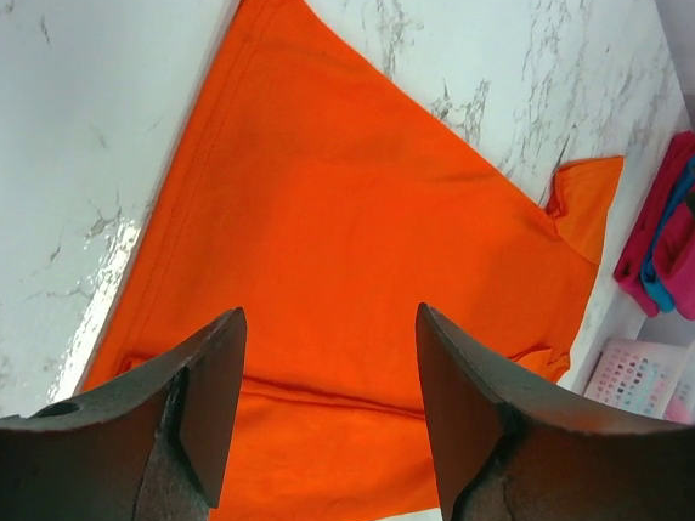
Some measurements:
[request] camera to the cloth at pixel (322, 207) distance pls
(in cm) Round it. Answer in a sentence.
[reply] The distance from the camera to the cloth at pixel (322, 207) is 29 centimetres.
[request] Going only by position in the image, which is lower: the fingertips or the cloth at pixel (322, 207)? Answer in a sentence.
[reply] The fingertips are lower in the image.
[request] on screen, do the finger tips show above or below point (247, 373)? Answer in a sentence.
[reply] The finger tips appear above point (247, 373) in the shot.
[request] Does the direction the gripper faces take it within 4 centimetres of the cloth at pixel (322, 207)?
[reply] no
